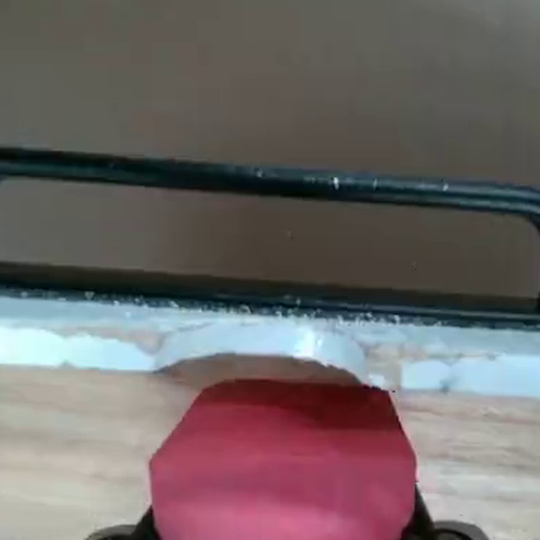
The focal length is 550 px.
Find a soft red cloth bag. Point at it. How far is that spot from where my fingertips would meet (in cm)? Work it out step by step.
Where the fingertips would meet: pixel (296, 484), depth ≈ 15.6 cm
Soft red cloth bag: pixel (283, 481), depth ≈ 11.2 cm
Forward = object depth - fingertip depth = 11.2 - 15.6 = -4.4 cm
Right of the fingertips ≈ 0.0 cm
Down from the fingertips ≈ -1.6 cm
Total distance = sqrt(forward^2 + right^2 + down^2) = sqrt((-4.4)^2 + 0.0^2 + (-1.6)^2) = 4.7 cm
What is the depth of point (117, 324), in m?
0.108
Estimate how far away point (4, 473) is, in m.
0.180
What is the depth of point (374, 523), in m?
0.113
